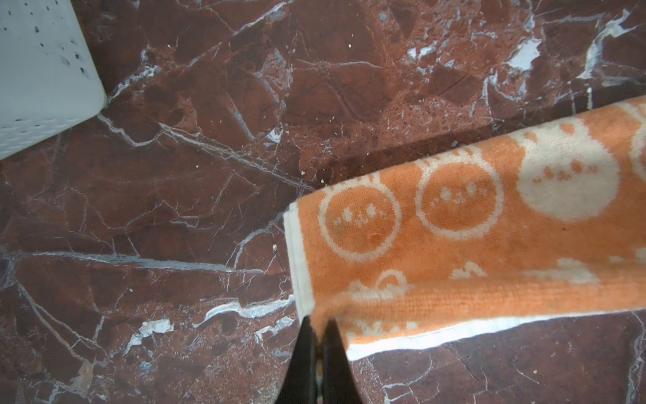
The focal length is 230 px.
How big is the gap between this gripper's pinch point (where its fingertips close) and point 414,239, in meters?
0.076

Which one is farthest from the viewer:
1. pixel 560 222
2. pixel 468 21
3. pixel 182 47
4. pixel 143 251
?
pixel 143 251

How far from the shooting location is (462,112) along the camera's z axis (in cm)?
15.4

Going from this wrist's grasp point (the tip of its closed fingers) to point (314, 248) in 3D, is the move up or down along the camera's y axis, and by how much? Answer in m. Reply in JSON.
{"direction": "up", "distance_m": 0.024}

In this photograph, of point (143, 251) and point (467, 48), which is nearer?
point (467, 48)

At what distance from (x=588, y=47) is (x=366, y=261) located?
0.620ft

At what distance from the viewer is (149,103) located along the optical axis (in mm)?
175

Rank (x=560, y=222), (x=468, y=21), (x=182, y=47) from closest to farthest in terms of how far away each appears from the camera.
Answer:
(x=560, y=222)
(x=468, y=21)
(x=182, y=47)

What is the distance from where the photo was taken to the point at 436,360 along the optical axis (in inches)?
6.83

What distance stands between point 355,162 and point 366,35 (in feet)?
0.264

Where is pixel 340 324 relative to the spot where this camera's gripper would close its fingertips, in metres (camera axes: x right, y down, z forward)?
(0.009, 0.000, 0.007)

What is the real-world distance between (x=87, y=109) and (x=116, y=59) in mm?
45

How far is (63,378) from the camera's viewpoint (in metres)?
0.210

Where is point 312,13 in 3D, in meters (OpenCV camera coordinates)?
(-0.007, -0.122, 0.157)

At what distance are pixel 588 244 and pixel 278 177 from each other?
0.616ft

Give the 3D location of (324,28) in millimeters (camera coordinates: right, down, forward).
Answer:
(2, -112, 157)

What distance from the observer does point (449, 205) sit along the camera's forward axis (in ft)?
0.448

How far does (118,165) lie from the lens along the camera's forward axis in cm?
18.3

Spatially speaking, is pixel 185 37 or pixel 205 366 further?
pixel 205 366

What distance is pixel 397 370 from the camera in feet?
0.581

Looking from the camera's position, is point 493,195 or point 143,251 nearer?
point 493,195

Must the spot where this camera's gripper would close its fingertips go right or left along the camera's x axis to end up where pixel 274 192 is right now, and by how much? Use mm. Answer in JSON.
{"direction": "left", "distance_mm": 36}

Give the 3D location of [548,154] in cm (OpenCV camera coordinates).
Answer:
(13.2, -2.5, 13.2)

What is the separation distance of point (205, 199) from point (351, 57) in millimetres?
147

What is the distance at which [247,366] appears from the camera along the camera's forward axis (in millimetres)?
190

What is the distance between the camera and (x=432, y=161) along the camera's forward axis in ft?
0.458

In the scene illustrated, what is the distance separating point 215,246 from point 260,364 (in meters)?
0.099
